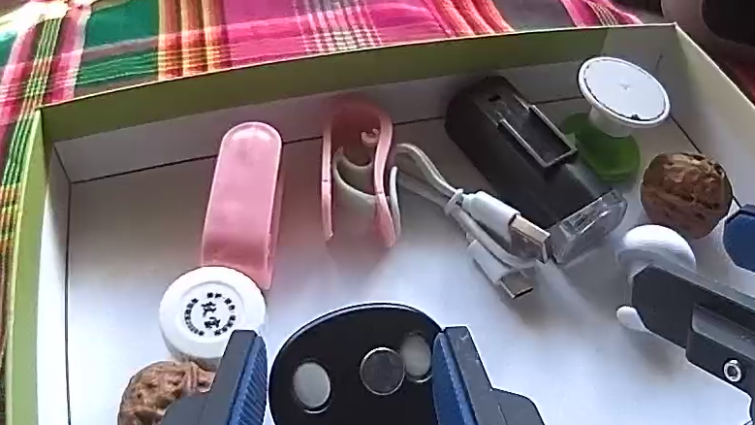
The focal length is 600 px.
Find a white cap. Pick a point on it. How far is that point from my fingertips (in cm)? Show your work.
Where the fingertips would meet: at (345, 349), depth ≈ 13.1 cm
White cap: at (209, 302), depth ≈ 14.2 cm
Forward = object depth - fingertip depth = 14.2 - 13.1 = 1.1 cm
Right of the fingertips ≈ -3.3 cm
Down from the fingertips ≈ -0.8 cm
Straight-line distance = √(forward² + right² + down²) = √(1.1² + (-3.3)² + (-0.8)²) = 3.6 cm
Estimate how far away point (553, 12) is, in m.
0.272
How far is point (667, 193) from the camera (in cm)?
17.2
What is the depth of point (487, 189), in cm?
19.4
